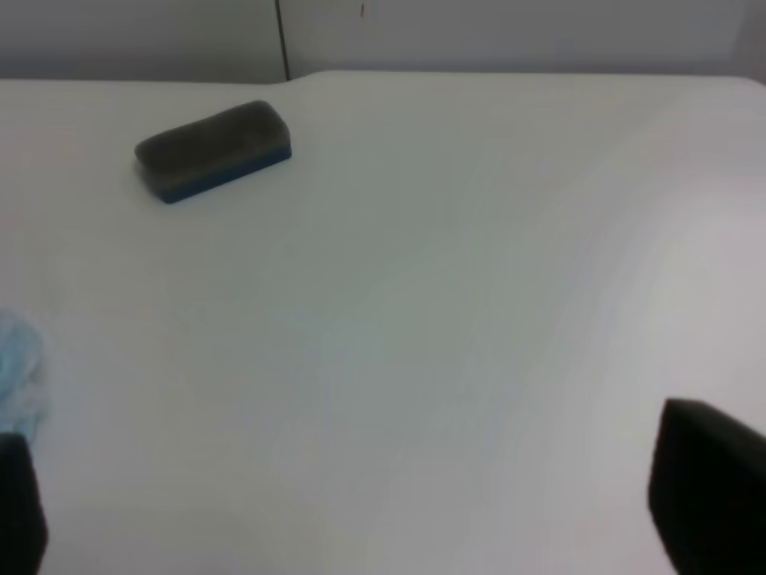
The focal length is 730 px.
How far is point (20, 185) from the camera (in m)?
0.55
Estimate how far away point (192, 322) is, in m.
0.47
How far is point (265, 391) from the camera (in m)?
0.43
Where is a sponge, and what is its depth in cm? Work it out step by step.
Position in the image: (198, 156)
Edge pixels: (144, 176), (284, 123)
Span in pixels = √((284 − 144)² + (176 − 123)²) = 150 px
Real span ≈ 11.3 cm
Distance = focal length × real span ÷ span in pixels = 730 × 11.3 ÷ 150 = 55.0 cm
